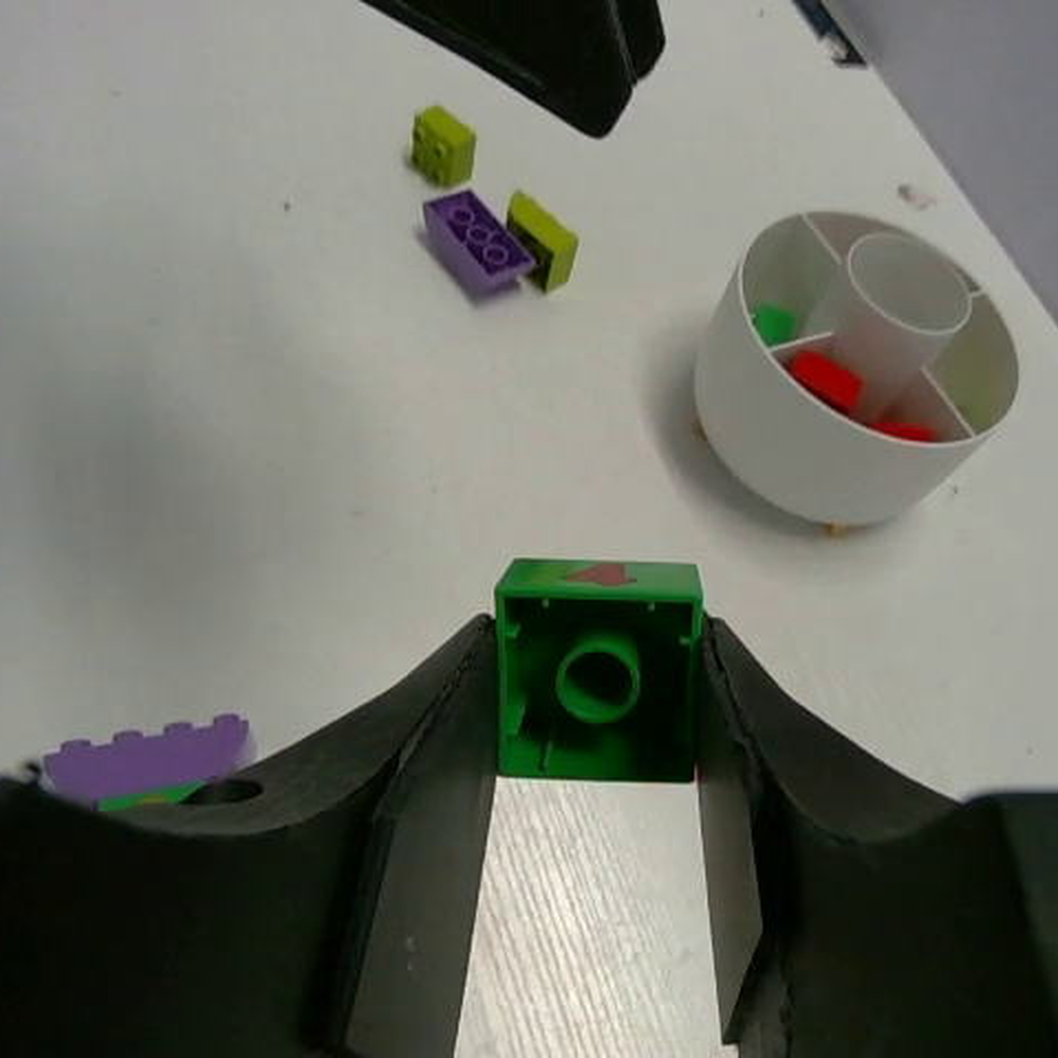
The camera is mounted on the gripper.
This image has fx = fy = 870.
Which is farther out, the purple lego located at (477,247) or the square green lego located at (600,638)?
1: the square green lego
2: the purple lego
2
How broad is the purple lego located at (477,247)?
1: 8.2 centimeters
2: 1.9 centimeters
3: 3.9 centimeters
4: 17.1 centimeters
3
